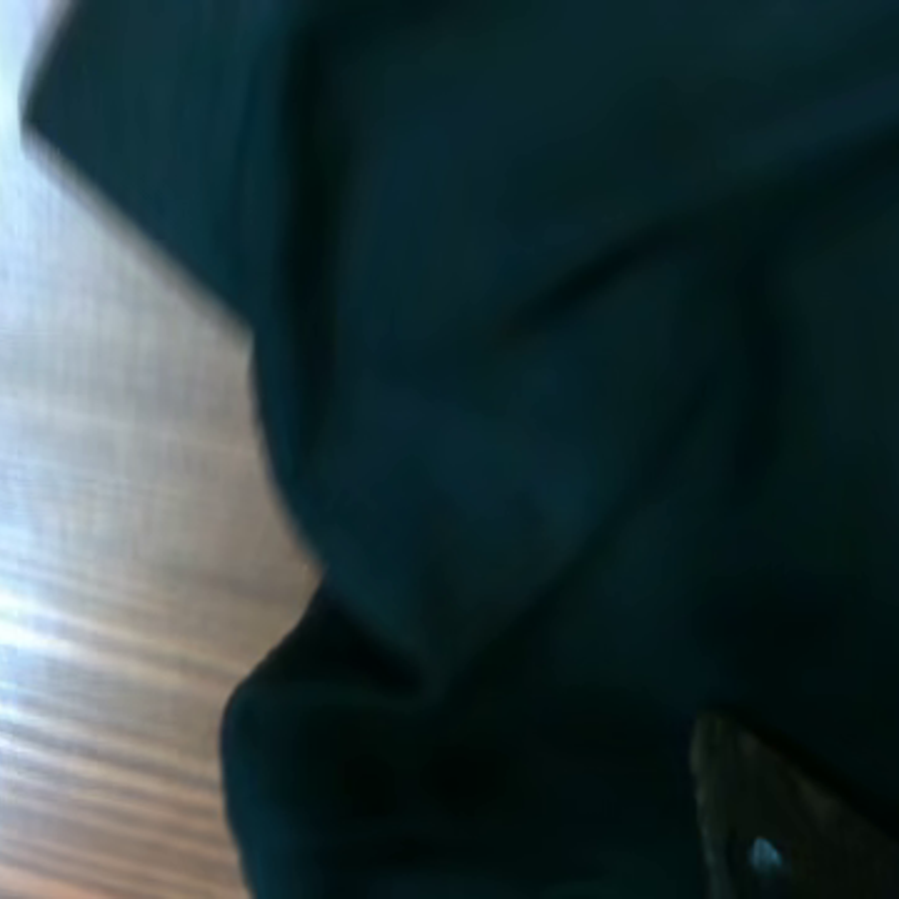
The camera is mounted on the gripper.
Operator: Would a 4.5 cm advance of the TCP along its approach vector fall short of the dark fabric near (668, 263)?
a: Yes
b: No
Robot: a
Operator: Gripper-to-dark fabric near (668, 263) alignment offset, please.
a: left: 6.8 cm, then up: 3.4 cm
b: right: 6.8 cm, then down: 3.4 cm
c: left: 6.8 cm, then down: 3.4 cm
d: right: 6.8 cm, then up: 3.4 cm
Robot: d
